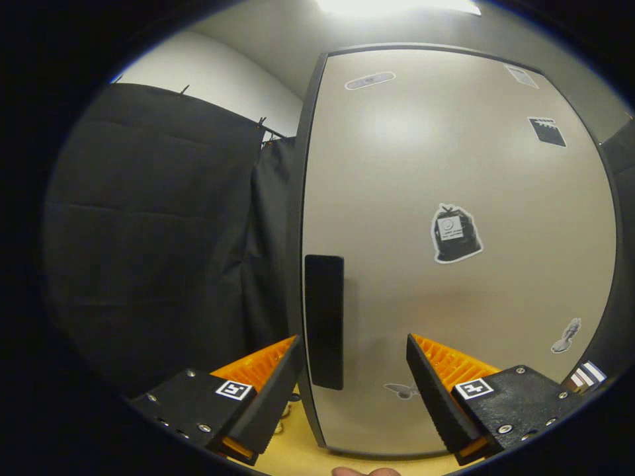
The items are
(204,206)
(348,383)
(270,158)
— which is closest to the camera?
(348,383)

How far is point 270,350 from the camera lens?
4.68 inches

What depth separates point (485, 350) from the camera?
0.387 feet

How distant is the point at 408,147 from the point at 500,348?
23.2cm

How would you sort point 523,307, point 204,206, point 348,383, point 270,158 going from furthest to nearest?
point 270,158 > point 204,206 > point 348,383 > point 523,307

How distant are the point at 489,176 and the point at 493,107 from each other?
0.105 meters

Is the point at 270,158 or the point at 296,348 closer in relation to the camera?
the point at 296,348

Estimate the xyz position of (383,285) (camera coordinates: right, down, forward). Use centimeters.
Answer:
(5.4, 4.5, 16.4)

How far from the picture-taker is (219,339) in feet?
2.240

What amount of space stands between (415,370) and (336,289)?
86 mm

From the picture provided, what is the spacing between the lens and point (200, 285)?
68.7cm

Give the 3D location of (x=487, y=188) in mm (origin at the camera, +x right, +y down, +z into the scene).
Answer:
(138, -49, 129)

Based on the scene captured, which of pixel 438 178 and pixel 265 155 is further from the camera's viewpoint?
pixel 265 155

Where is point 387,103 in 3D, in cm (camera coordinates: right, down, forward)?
(6.5, -16.4, 17.2)

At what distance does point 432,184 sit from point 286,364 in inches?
7.36

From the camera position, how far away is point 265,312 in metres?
0.816

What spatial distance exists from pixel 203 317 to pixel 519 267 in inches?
34.47

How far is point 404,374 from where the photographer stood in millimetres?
149

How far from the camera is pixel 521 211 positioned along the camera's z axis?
0.371ft

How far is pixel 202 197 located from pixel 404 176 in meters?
0.807

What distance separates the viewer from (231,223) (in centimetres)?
87.0

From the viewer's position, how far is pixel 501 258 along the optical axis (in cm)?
12.1

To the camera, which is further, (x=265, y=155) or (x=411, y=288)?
(x=265, y=155)
